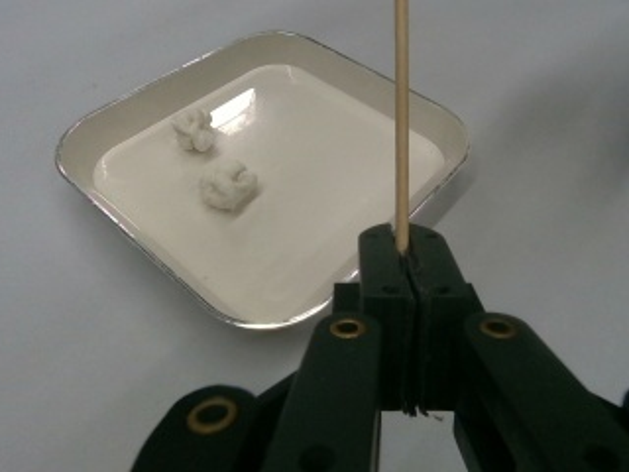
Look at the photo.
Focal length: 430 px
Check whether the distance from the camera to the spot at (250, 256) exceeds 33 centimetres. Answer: No
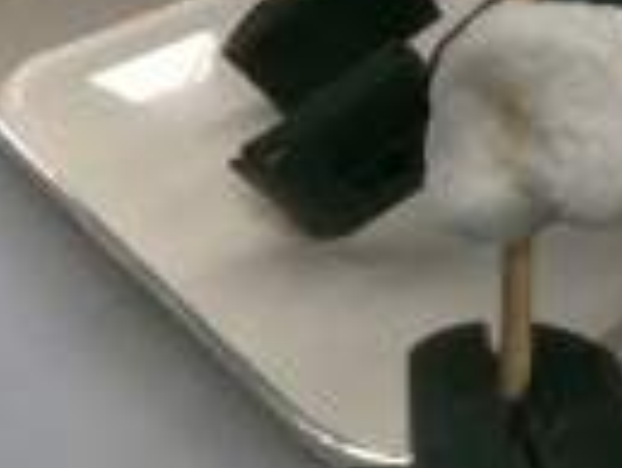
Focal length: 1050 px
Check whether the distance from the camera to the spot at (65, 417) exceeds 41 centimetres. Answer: No
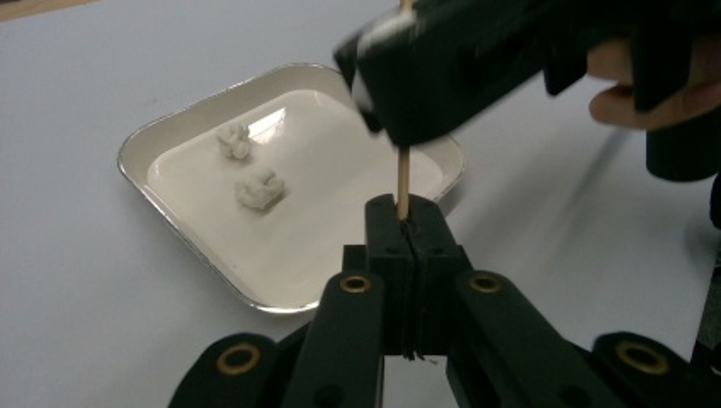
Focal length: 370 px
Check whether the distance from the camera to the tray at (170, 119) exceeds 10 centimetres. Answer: Yes
